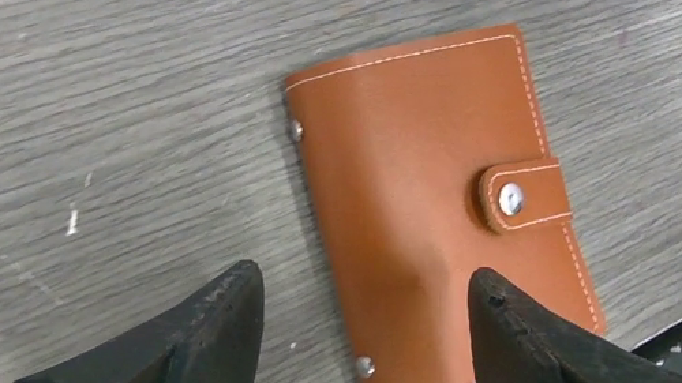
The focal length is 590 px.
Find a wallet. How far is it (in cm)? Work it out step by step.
Pixel: (419, 132)
Opposite edges: (326, 249), (563, 181)
Span in pixels = √((563 − 326)² + (249 − 181)²) = 247 px
Physical span ≈ 7.7 cm
Depth = focal length × physical span ÷ span in pixels = 590 × 7.7 ÷ 247 = 18.4 cm
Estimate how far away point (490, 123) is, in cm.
17.8
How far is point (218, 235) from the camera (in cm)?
17.3
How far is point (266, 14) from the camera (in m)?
0.179
